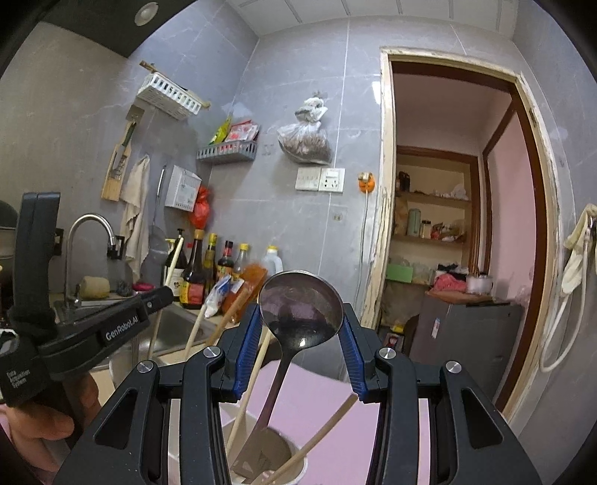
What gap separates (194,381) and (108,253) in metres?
0.805

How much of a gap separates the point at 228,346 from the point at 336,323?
0.050 m

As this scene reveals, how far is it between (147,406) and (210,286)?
797 mm

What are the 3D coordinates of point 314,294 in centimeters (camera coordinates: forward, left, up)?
(10.6, -0.9, -2.1)

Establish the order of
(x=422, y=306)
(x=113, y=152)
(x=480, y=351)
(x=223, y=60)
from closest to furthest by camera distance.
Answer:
(x=113, y=152) < (x=480, y=351) < (x=223, y=60) < (x=422, y=306)

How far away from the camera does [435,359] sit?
861mm

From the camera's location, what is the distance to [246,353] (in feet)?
0.276

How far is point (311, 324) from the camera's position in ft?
0.343

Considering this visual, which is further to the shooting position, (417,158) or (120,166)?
(417,158)

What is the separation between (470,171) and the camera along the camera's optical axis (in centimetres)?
153.8

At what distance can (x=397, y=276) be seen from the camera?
1.718 metres

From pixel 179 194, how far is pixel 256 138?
40.4 centimetres

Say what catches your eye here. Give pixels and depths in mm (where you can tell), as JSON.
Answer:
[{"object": "pale holder", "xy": [294, 457]}, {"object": "metal ladle", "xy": [300, 302], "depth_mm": 107}]

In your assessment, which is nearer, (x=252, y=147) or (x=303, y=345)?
(x=303, y=345)

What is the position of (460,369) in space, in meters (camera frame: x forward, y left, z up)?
(0.061, -0.062, -0.045)

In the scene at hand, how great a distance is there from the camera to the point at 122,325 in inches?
3.72

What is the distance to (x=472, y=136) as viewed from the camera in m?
1.501

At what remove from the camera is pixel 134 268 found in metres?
0.644
